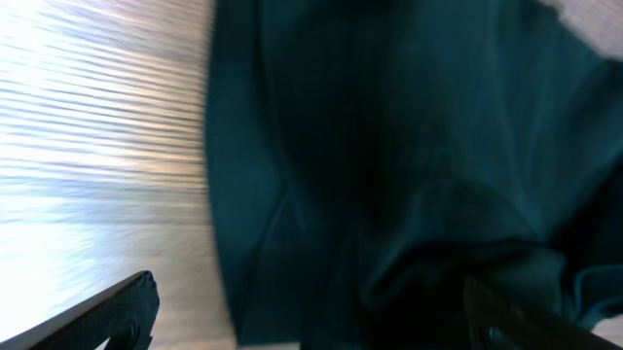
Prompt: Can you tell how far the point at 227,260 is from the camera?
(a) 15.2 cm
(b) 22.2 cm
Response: (a)

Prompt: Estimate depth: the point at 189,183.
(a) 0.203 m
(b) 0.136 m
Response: (b)

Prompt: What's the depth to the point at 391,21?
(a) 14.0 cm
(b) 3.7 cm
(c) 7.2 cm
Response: (a)

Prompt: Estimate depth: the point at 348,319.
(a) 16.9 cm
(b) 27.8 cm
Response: (a)

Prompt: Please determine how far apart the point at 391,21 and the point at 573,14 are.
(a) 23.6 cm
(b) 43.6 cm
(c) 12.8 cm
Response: (c)

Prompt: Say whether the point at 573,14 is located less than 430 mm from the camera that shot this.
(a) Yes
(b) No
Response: (a)

